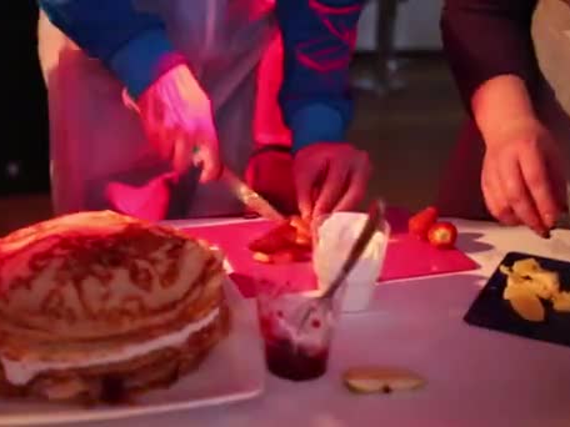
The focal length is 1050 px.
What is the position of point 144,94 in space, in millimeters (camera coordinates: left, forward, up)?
(170, 1268, 144)

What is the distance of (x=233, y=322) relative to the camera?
0.98 meters

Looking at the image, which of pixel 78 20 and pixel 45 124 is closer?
pixel 78 20

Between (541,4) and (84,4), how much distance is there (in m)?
0.65

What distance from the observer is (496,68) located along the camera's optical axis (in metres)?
1.39

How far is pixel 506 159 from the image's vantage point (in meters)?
1.22

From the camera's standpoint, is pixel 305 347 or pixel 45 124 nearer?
pixel 305 347

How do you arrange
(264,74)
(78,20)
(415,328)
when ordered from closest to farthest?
1. (415,328)
2. (78,20)
3. (264,74)

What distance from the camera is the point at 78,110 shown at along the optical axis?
1.47 metres

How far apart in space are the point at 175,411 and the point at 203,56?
73cm

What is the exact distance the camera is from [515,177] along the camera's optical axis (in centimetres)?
120

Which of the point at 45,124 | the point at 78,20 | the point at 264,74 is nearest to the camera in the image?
the point at 78,20

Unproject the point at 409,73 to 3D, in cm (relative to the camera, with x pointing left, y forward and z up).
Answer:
(-52, 445, 59)

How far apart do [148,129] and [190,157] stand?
7cm

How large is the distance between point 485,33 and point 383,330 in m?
0.55

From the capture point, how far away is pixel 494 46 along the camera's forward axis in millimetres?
1419

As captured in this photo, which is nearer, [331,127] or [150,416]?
[150,416]

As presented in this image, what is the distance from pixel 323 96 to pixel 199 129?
23cm

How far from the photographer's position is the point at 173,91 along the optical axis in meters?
1.25

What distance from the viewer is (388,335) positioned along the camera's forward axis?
1.05 m

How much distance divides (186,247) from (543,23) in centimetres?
76

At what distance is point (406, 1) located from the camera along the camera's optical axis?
4.47 m

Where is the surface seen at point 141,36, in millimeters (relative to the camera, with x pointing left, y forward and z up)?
(172, 1262, 213)
